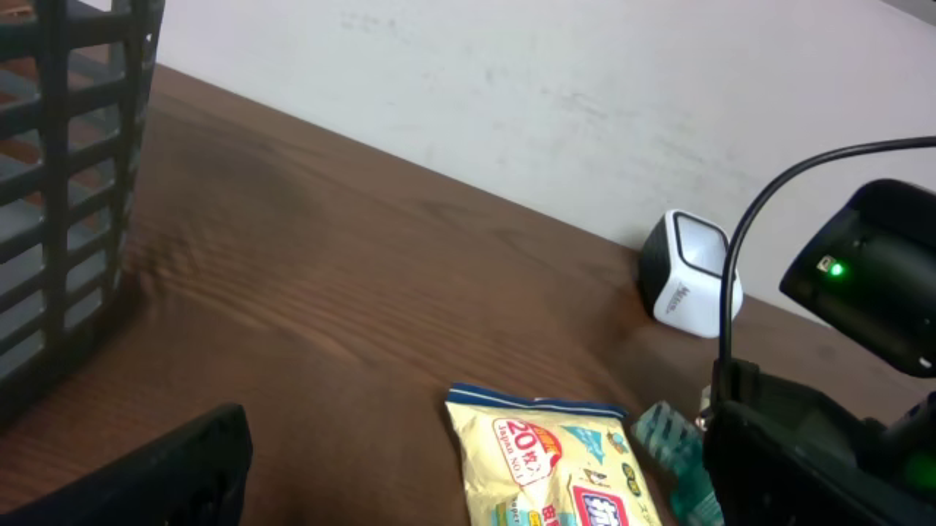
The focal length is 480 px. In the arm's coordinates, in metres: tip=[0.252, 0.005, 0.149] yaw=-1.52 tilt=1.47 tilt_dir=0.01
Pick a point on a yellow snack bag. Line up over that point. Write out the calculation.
Yellow snack bag: pixel (550, 468)
Where the gripper would land: below the image
Error right in the image ≈ 0.097 m
Error up in the image ≈ 0.095 m
Image right, in the arm's axes = (cos(yaw), sin(yaw)) = (cos(-1.52), sin(-1.52)) = (0.051, -0.999)
Image up, in the arm's axes = (-sin(yaw), cos(yaw)) = (0.999, 0.051)
Move = error right × image right + error up × image up = 0.097 × (0.051, -0.999) + 0.095 × (0.999, 0.051) = (0.100, -0.092) m
New position = tip + move = (0.252, 0.005) + (0.100, -0.092) = (0.352, -0.087) m
Length of the move = √(0.100² + (-0.092)²) = 0.136 m
Already lined up (within 0.02 m)? 0.136 ≥ 0.02, so no
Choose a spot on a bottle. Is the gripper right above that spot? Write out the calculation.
Bottle: pixel (667, 433)
Where the gripper would land: below the image
Error right in the image ≈ 0.195 m
Error up in the image ≈ 0.147 m
Image right, in the arm's axes = (cos(yaw), sin(yaw)) = (cos(-1.52), sin(-1.52)) = (0.051, -0.999)
Image up, in the arm's axes = (-sin(yaw), cos(yaw)) = (0.999, 0.051)
Move = error right × image right + error up × image up = 0.195 × (0.051, -0.999) + 0.147 × (0.999, 0.051) = (0.157, -0.187) m
New position = tip + move = (0.252, 0.005) + (0.157, -0.187) = (0.409, -0.182) m
Length of the move = √(0.157² + (-0.187)²) = 0.244 m
Lined up (within 0.02 m)? 0.244 ≥ 0.02, so no
